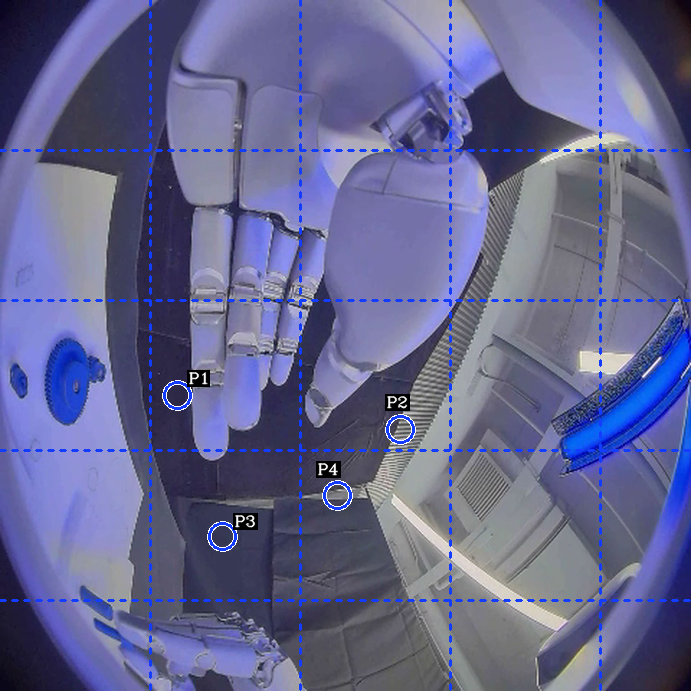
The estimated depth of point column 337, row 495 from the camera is 1.339 metres.
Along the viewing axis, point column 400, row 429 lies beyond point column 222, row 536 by 0.559 metres.
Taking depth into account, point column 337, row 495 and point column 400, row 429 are 0.638 metres apart.
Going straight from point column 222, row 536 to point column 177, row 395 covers 0.660 metres.
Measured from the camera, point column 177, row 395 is 0.647 metres away.
